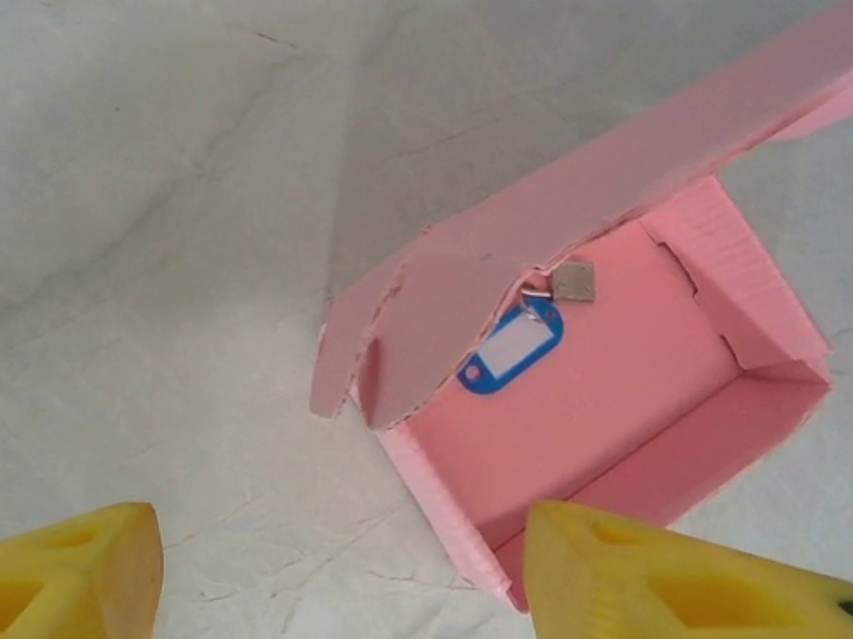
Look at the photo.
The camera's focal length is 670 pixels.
Query: Along the image's horizontal axis, which side of the jaws does the paper box at pixel (678, 377) fall on?
Result: right
Query: Which side of the image would the paper box at pixel (678, 377) move toward on its way to the blue key tag, the left or the right?
Result: left
Query: After the gripper moves 10 in in its pointing direction, are the fingertips short of the point level with the blue key tag? Write 1 for yes and 0 for no.
Result: 0
Query: Would going 4 in forward leave the gripper's fingertips short of the paper box at pixel (678, 377)? Write 1 for yes and 0 for no.
Result: 1
